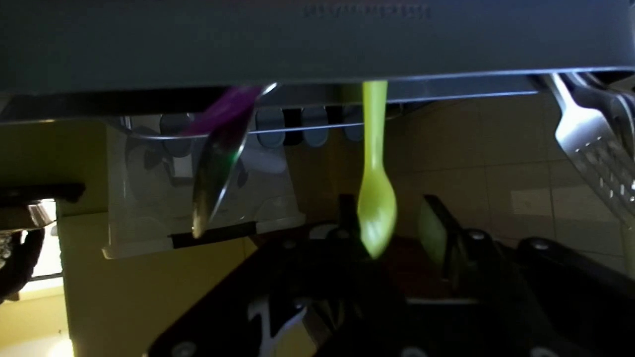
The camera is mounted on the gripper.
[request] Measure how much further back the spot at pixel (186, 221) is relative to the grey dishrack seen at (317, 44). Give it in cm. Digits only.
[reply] 45.0
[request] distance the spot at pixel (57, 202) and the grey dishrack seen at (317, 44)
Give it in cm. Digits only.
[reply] 114.7
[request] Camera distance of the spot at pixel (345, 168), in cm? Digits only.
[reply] 100.4
